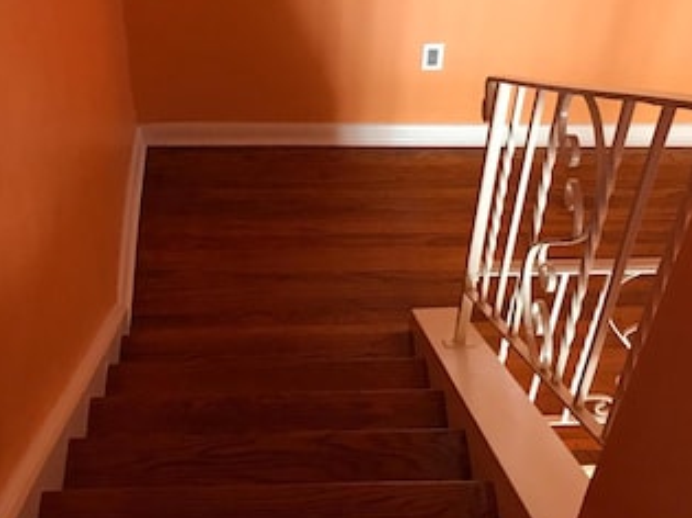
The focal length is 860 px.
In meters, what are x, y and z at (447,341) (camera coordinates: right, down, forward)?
(0.28, 0.22, 2.43)

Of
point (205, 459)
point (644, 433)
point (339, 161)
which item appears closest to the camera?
point (644, 433)

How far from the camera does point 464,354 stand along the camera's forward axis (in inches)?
91.9

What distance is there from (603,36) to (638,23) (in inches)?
5.7

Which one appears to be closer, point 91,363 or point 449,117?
point 91,363

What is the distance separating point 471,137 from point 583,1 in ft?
2.48

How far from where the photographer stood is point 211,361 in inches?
104

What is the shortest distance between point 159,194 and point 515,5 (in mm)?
1616

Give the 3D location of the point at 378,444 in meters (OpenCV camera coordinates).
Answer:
(0.08, 0.43, 2.08)

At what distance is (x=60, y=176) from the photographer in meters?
2.08

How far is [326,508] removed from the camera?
1821mm

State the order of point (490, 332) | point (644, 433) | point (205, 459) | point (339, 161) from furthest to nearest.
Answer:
point (339, 161)
point (490, 332)
point (205, 459)
point (644, 433)

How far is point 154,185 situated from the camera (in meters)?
3.51

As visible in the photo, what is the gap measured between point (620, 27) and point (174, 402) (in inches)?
91.1

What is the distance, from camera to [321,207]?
3.48 metres

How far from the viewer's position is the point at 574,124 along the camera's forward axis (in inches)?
146

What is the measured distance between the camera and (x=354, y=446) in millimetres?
2072

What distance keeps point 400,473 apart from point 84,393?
0.83 metres

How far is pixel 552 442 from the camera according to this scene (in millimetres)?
1828

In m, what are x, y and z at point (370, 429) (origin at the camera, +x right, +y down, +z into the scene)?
(0.06, 0.43, 2.26)

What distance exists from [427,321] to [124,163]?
52.2 inches

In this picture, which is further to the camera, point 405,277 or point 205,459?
point 405,277

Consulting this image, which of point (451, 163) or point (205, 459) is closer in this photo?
point (205, 459)
